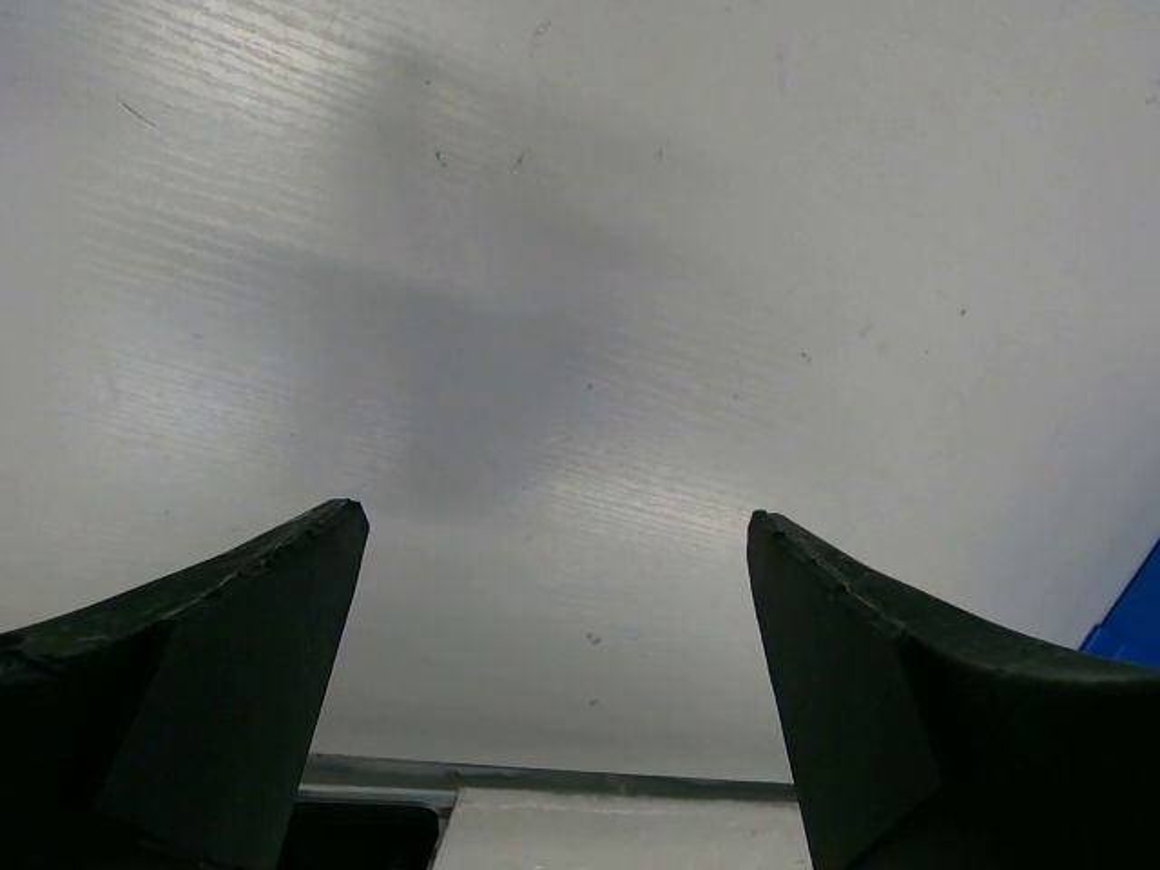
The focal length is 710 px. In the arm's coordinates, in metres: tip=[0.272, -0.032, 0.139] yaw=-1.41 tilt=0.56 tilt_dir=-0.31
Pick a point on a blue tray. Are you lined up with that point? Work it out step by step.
Blue tray: pixel (1133, 622)
Spot straight below the gripper: (470, 359)
Error right in the image ≈ 0.376 m
Error up in the image ≈ -0.181 m
Image right, in the arm's axes = (cos(yaw), sin(yaw)) = (cos(-1.41), sin(-1.41)) = (0.160, -0.987)
Image up, in the arm's axes = (-sin(yaw), cos(yaw)) = (0.987, 0.160)
Move = error right × image right + error up × image up = 0.376 × (0.160, -0.987) + (-0.181) × (0.987, 0.160) = (-0.118, -0.400) m
New position = tip + move = (0.272, -0.032) + (-0.118, -0.400) = (0.154, -0.432) m
Length of the move = √((-0.118)² + (-0.400)²) = 0.417 m
Lined up (within 0.02 m)? 0.417 ≥ 0.02, so no
